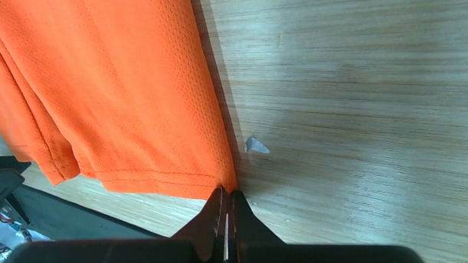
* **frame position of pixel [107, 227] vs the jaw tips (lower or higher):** lower
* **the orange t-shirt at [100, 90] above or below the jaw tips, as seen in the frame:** above
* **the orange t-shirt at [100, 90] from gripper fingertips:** 0.08 m
